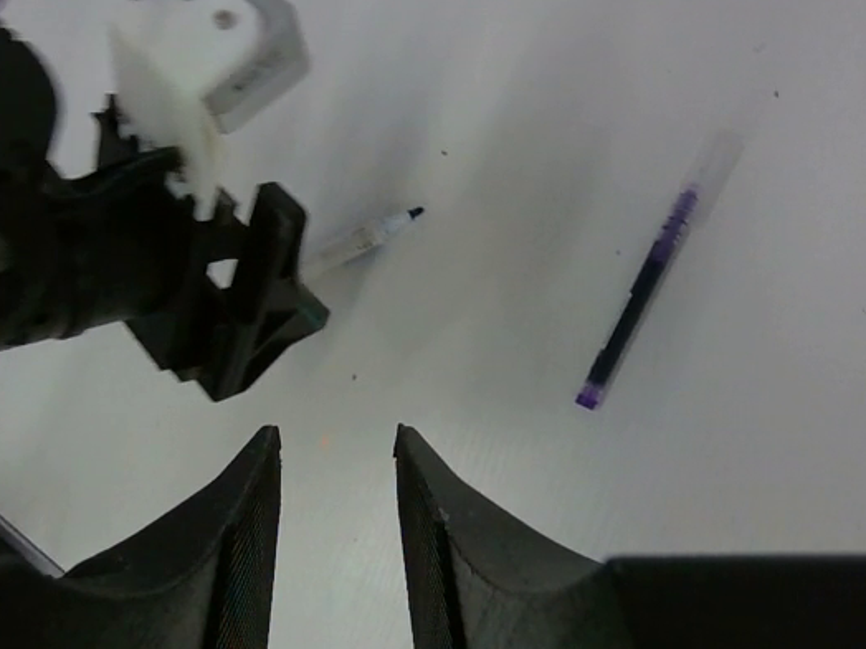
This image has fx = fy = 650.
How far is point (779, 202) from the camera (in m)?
0.286
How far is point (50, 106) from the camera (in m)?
0.156
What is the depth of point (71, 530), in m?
0.451
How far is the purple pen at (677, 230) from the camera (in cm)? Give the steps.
Physical size: about 14.4 cm
Endpoints: (580, 403), (732, 134)
Apparent size = sqrt((732 - 580)^2 + (403 - 134)^2) = 309 px
Distance = focal length * physical size / apparent size = 650 * 14.4 / 309 = 30.3 cm
